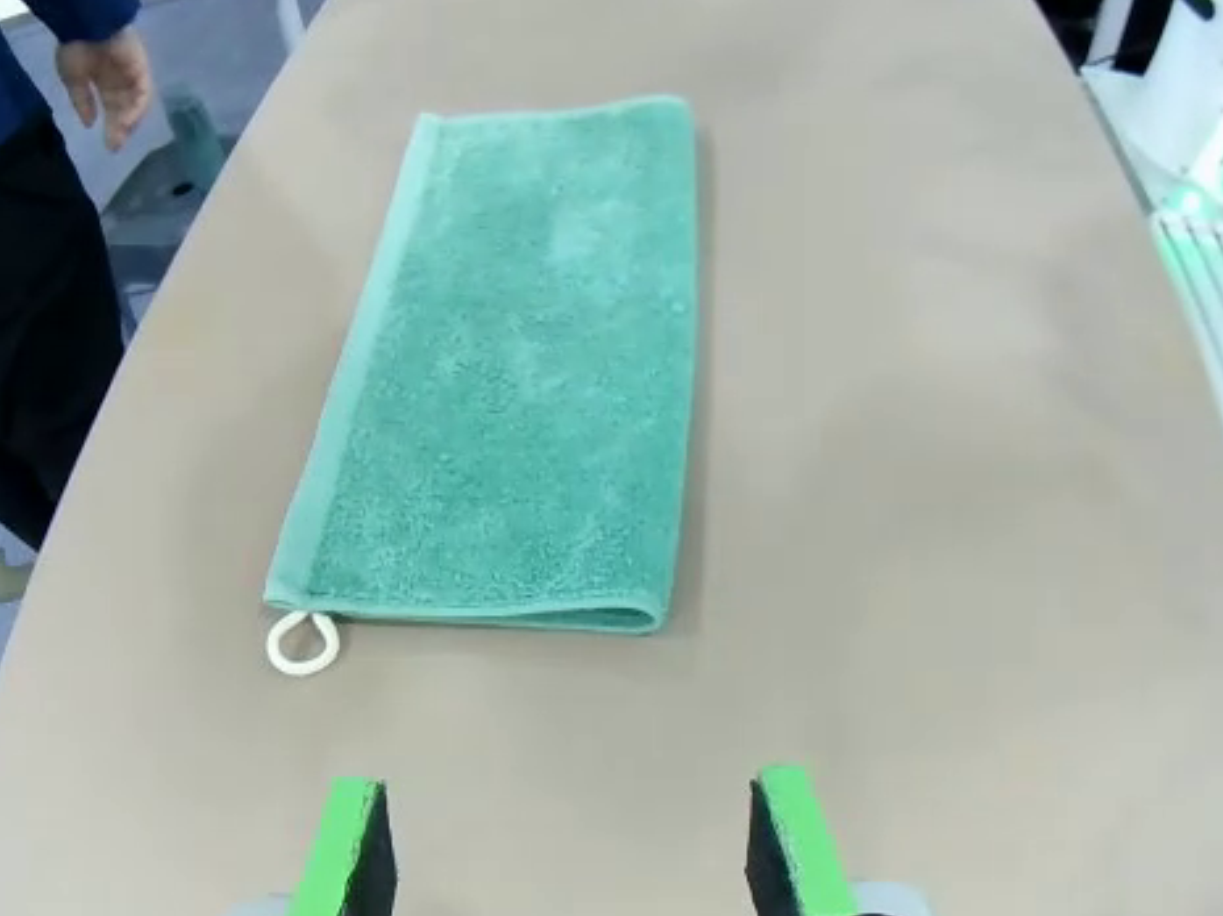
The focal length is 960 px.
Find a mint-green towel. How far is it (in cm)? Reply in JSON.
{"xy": [495, 472], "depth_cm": 42.2}
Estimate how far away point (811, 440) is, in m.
0.424
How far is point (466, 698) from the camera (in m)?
0.374
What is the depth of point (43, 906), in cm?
33.9
